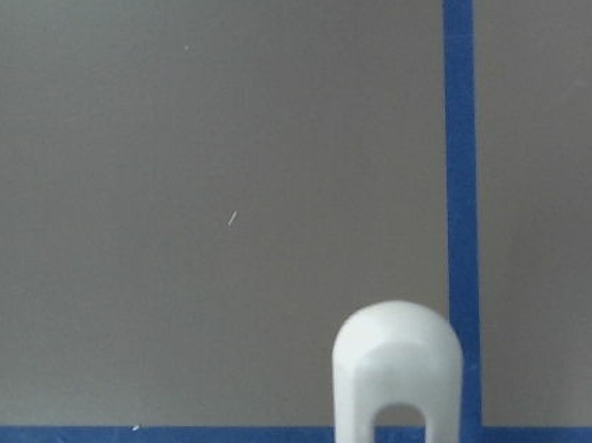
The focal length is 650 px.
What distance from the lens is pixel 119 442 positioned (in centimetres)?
21.7

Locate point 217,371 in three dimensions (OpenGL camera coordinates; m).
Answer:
(-0.026, -0.050, -0.216)

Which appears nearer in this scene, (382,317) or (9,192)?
(382,317)

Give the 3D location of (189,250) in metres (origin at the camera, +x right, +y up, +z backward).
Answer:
(-0.035, -0.010, -0.220)

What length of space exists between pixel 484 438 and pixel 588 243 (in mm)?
72

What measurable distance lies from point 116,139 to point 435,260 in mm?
115

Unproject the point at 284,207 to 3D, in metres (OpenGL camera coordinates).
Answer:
(-0.004, 0.005, -0.218)

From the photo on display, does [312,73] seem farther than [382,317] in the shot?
Yes

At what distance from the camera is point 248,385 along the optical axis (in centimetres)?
21.4

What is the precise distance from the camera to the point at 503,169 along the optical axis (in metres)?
0.21

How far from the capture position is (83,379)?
0.22 metres

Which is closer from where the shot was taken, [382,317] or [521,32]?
[382,317]

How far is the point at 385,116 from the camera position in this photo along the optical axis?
217mm

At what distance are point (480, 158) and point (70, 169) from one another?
138 millimetres

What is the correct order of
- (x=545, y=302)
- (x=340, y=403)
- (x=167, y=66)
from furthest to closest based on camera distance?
(x=167, y=66), (x=545, y=302), (x=340, y=403)

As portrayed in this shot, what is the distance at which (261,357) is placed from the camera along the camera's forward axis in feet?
0.70

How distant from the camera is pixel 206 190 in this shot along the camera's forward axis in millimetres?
221

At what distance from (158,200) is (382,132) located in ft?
0.26

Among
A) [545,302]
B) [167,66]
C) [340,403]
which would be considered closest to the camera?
[340,403]

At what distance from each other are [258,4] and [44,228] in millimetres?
105

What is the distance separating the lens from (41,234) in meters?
0.23

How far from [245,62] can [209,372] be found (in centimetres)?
10.5

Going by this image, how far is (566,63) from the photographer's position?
8.33 inches
